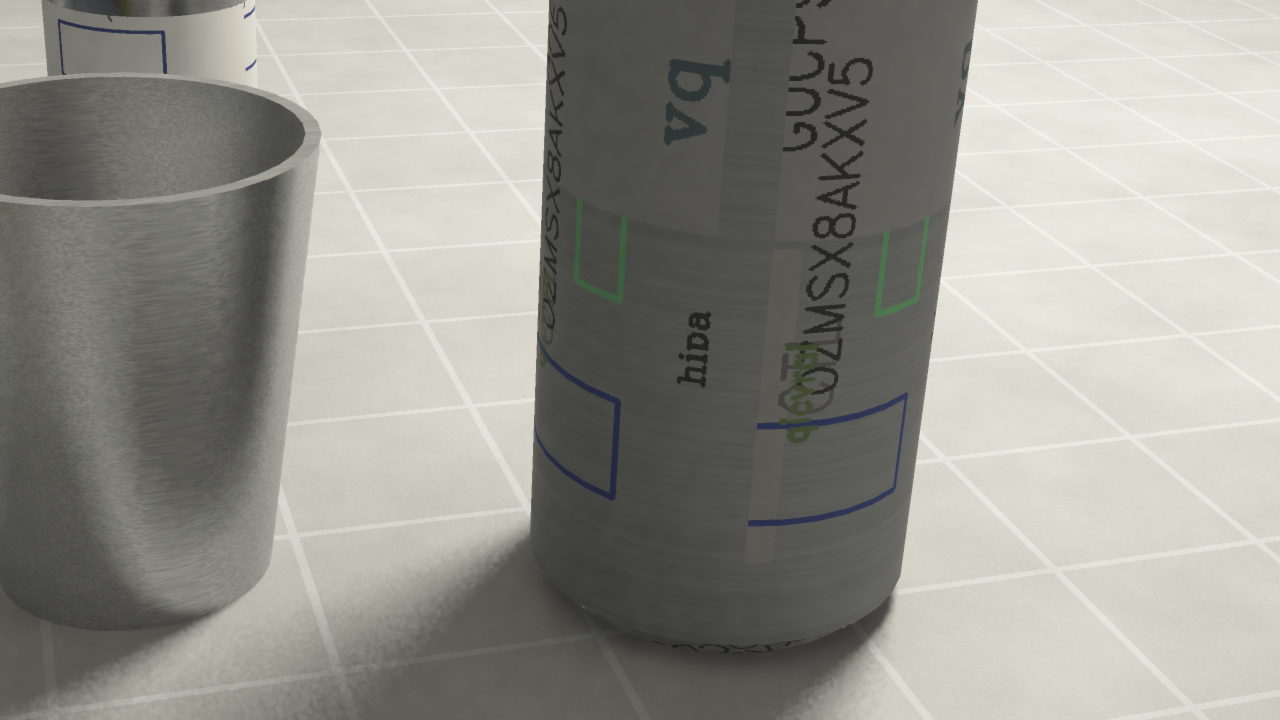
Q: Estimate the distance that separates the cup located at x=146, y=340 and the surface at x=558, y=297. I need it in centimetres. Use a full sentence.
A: The surface at x=558, y=297 lies at a distance from the cup located at x=146, y=340 of about 7.5 cm.
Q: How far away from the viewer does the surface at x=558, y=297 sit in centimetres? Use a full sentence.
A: The image puts the surface at x=558, y=297 at a depth of 34.9 cm.
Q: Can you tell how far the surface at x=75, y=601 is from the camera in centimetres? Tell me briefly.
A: The depth of the surface at x=75, y=601 is 35.6 cm.
